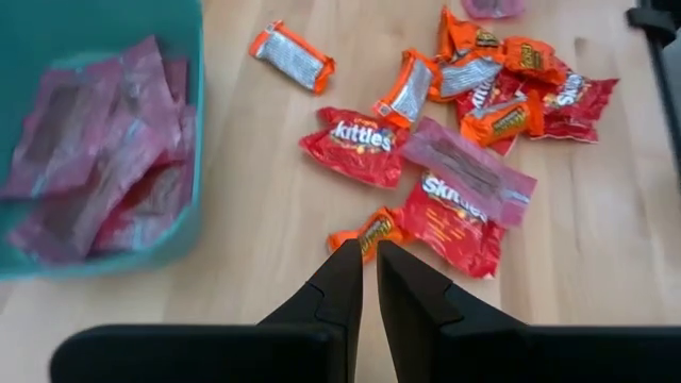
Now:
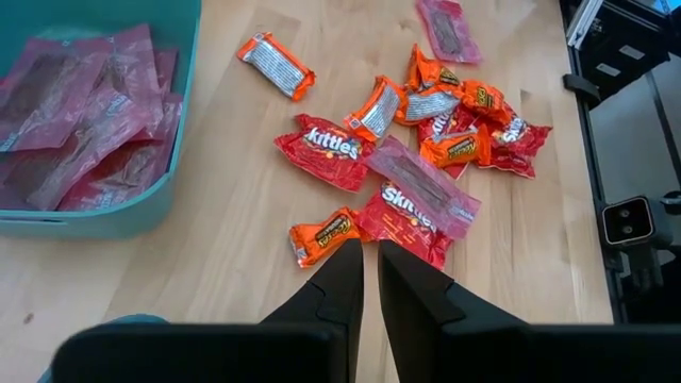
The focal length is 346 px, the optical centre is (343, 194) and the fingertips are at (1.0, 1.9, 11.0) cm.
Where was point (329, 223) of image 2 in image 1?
[368, 226]
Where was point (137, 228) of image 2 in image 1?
[172, 256]
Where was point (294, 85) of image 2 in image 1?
[313, 77]
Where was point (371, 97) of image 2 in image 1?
[400, 77]
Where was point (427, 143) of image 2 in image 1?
[468, 120]
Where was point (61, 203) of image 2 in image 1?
[95, 241]
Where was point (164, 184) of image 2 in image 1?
[189, 214]
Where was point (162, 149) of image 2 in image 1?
[184, 170]
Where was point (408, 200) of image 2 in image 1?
[452, 190]
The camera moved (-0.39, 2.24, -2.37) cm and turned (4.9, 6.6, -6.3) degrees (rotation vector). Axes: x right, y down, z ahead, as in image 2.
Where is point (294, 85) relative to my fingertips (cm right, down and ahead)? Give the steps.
Same point in image 1: (313, 77)
Lens distortion: small
Corrected for the turn = (313, 77) rotated by (-4.9, -6.6, 6.3) degrees = (285, 103)
Shift in y = 103 − 85 = 18 px
Pixels from centre = 103 − 194 = -91 px
Depth = (focal length × move down − pixels from centre × move ahead) / shift = (346 × 2.24 − (-91) × (-2.37)) / 18 = (775.04 − 215.67) / 18 = 559.37 / 18 = 31.1 cm
Right of the camera = (x − centre x) × depth / focal length = (294 − 343) × 31.1 / 346 = -4.4 cm
Down from the camera = (y − centre y) × depth / focal length = (85 − 194) × 31.1 / 346 = -9.8 cm
From the fingertips = (right, down, depth) − fingertips = (-4.4, -9.8, 31.1) − (1.0, 1.9, 11.0) = (-5.4, -11.7, 20.1) cm
Between the fingers? no
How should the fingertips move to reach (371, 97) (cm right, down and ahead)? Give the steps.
Same point in image 1: (400, 77)
Lens distortion: small
Corrected for the turn = (400, 77) rotated by (-4.9, -6.6, 6.3) degrees = (369, 115)
Shift in y = 115 − 97 = 18 px
Pixels from centre = 115 − 194 = -79 px
Depth = (focal length × move down − pixels from centre × move ahead) / shift = (346 × 2.24 − (-79) × (-2.37)) / 18 = (775.04 − 187.23) / 18 = 587.81 / 18 = 32.7 cm
Right of the camera = (x − centre x) × depth / focal length = (371 − 343) × 32.7 / 346 = 2.6 cm
Down from the camera = (y − centre y) × depth / focal length = (97 − 194) × 32.7 / 346 = -9.2 cm
From the fingertips = (right, down, depth) − fingertips = (2.6, -9.2, 32.7) − (1.0, 1.9, 11.0) = (1.6, -11.1, 21.7) cm
Between the fingers? no
